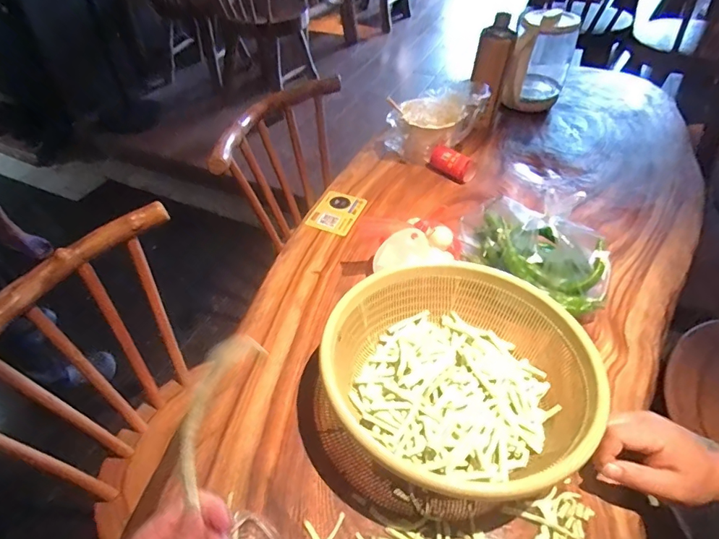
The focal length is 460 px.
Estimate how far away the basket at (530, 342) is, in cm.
58.7
